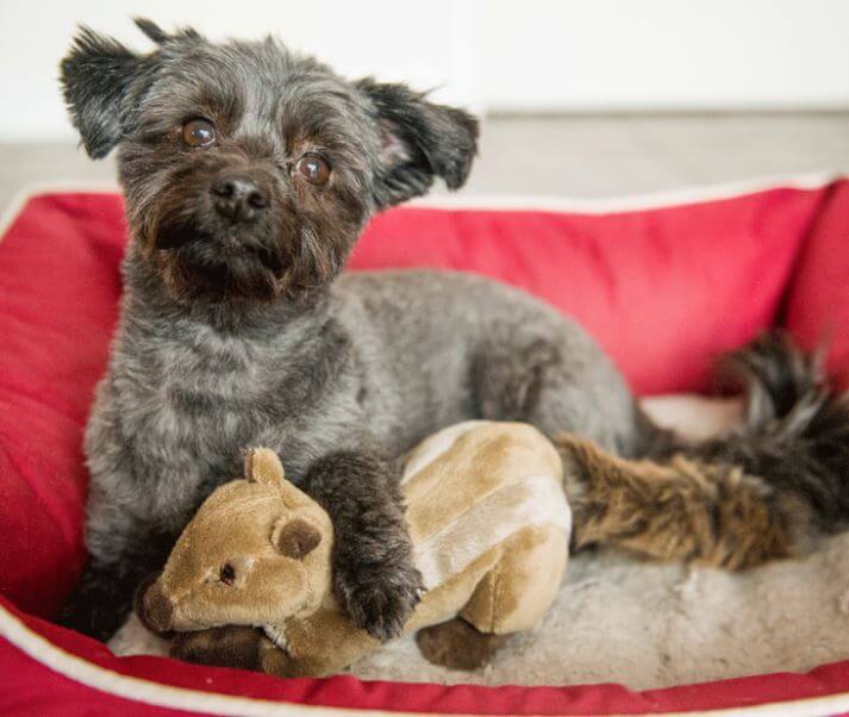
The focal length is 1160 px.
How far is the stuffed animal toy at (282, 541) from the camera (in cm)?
55.3
